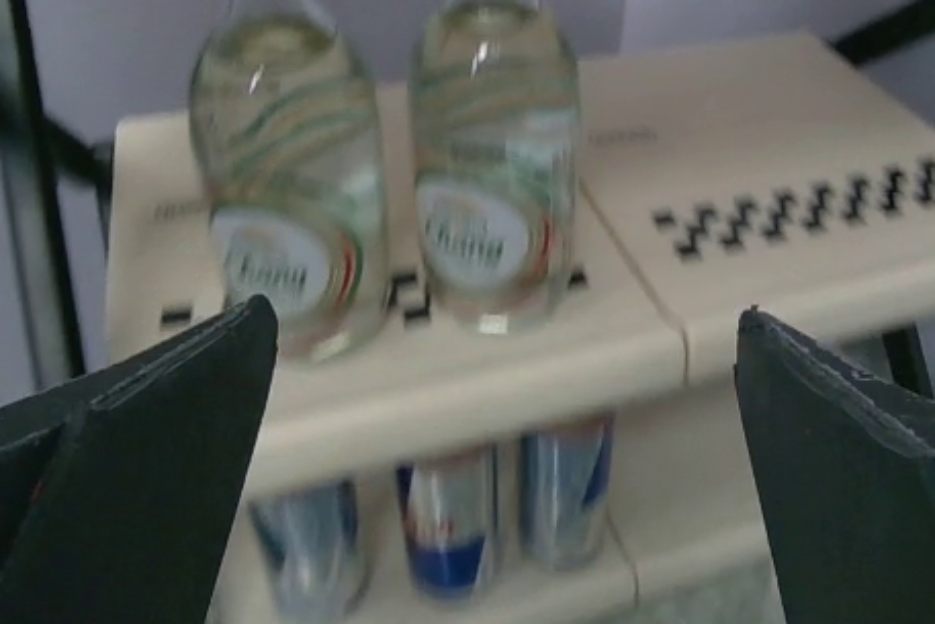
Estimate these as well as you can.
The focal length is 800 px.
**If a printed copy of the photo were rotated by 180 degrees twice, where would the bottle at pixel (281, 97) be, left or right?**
Left

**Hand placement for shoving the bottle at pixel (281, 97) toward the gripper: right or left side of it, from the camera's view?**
Left

